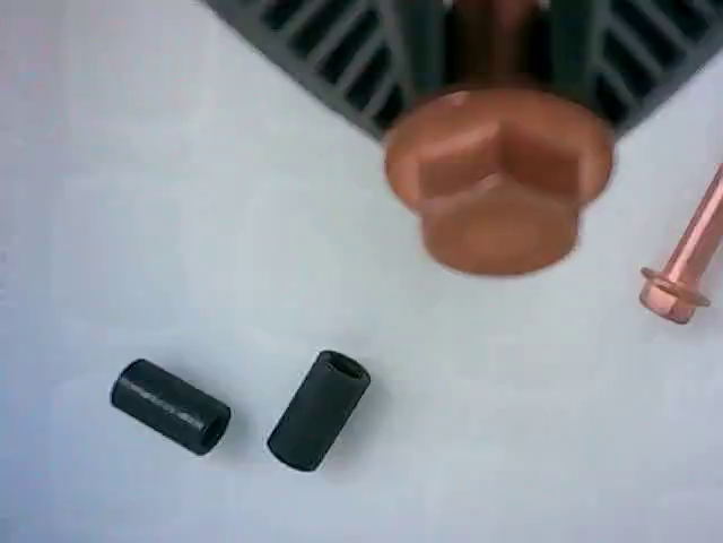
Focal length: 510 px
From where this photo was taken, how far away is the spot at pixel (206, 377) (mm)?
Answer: Looks like 301 mm.
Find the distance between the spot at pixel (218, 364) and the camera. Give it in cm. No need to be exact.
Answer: 30 cm, roughly.
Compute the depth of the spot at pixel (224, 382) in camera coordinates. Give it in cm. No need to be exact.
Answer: The depth is 30 cm.
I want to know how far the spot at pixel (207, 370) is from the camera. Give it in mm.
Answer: 302 mm or so.
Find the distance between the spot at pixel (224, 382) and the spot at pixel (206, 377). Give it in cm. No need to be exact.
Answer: Looks like 1 cm.
